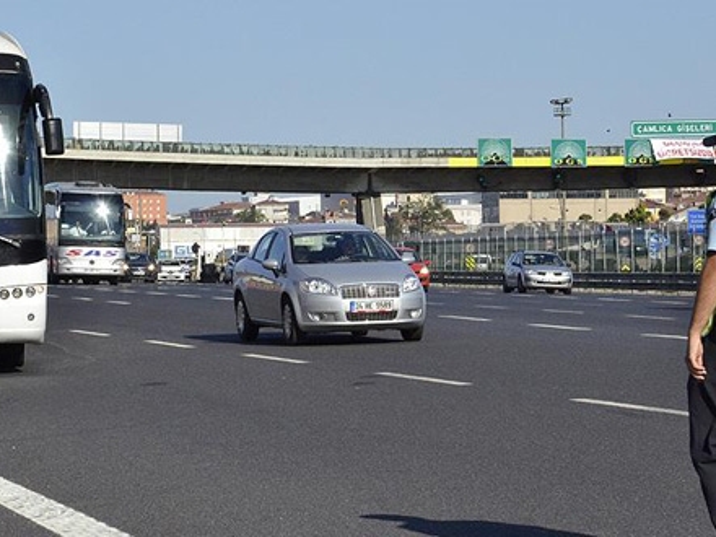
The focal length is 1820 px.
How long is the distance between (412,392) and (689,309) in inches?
821

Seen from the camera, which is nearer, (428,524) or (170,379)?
(428,524)

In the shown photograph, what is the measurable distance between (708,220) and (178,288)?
51850 mm

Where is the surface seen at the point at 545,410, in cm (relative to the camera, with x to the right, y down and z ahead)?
(138, 105, 1341)

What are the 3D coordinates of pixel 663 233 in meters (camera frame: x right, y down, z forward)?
(10.24, -1.17, 61.17)

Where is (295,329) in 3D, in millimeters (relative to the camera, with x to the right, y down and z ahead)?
(-776, 756, 22509)

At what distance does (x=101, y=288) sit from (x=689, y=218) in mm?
19943

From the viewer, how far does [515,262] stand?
189 feet

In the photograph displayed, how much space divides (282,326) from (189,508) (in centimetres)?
1429

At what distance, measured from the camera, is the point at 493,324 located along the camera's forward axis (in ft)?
91.3

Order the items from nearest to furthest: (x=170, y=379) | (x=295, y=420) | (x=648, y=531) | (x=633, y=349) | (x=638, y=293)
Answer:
(x=648, y=531) → (x=295, y=420) → (x=170, y=379) → (x=633, y=349) → (x=638, y=293)

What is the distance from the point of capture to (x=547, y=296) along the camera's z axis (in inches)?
1867

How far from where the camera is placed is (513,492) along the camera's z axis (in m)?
9.13

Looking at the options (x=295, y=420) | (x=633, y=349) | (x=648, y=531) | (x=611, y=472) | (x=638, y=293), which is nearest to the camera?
(x=648, y=531)

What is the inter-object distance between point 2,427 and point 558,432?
3.92 metres

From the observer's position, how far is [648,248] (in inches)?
2444

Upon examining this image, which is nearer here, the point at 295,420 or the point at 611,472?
the point at 611,472

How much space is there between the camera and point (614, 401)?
14114 mm

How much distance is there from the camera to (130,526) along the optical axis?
813 centimetres

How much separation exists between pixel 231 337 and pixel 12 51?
8.20m

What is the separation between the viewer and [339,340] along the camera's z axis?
23.7 m

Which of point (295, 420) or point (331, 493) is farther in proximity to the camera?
point (295, 420)

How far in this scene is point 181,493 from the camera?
9210mm
